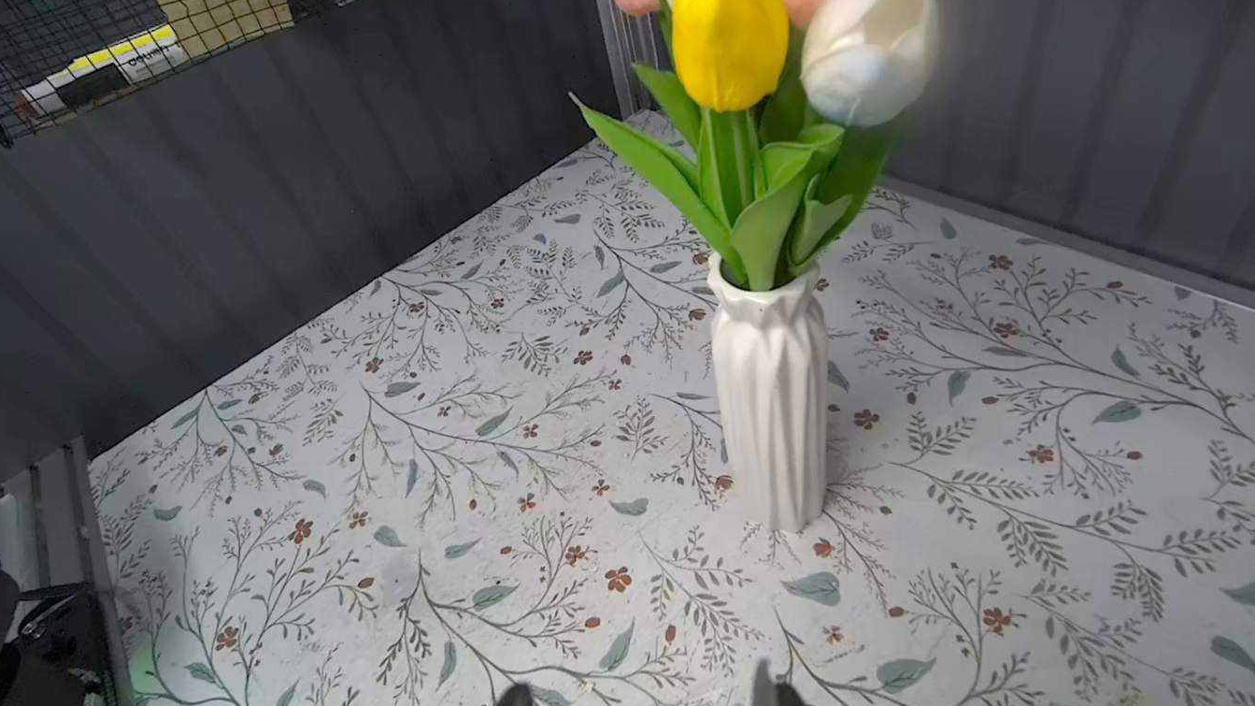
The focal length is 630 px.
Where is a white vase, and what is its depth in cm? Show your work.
Position in the image: (773, 346)
Edge pixels: (718, 394), (825, 389)
Span in pixels = √((825 − 718)² + (394 − 389)²) = 107 px
True span ≈ 5.5 cm
Distance = focal length × true span / span in pixels = 630 × 5.5 / 107 = 32.4 cm
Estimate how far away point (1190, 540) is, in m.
0.349
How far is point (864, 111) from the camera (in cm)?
16.7
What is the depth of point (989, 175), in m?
0.568
